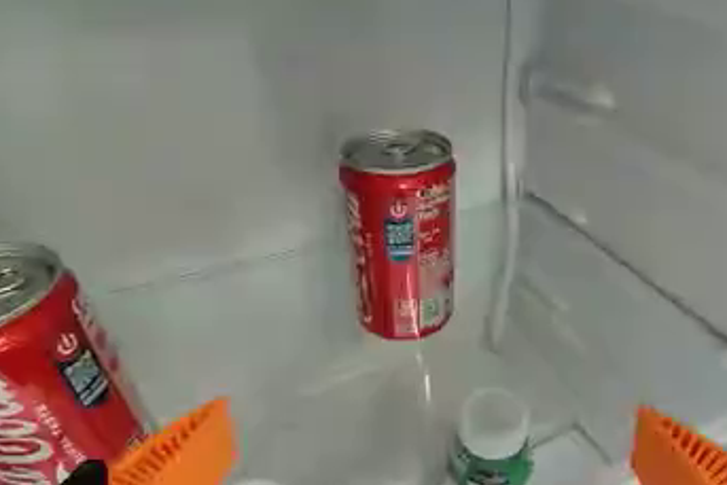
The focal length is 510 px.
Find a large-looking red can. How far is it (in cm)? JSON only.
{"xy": [397, 174], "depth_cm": 22.6}
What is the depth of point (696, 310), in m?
0.30
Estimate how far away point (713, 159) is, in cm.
26.4
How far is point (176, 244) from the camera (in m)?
0.34
